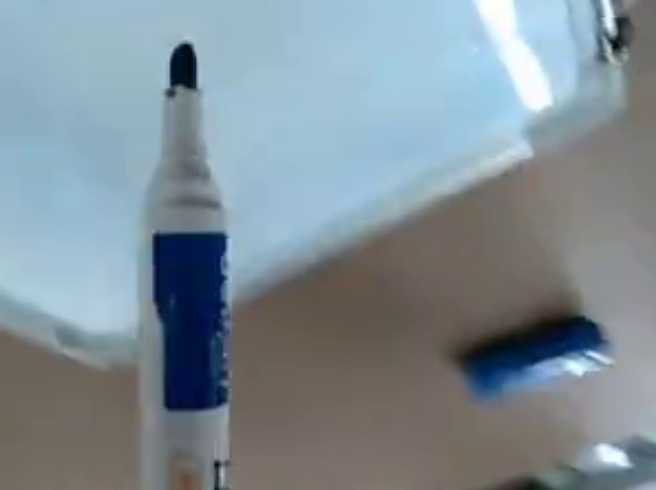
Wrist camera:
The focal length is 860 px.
- pixel (367, 54) distance to camera: 33.6cm
- pixel (458, 111) z-depth: 39.0cm
- 3D distance between pixel (601, 246) and the marker at (186, 323): 52.8cm
- the marker at (186, 323) depth value: 12.9cm
- pixel (40, 166)/pixel (586, 140) farther from lens: pixel (586, 140)
- lens-to-pixel (255, 43) distance: 31.0cm
- pixel (135, 122) depth: 32.2cm
- pixel (601, 246) depth estimate: 61.4cm
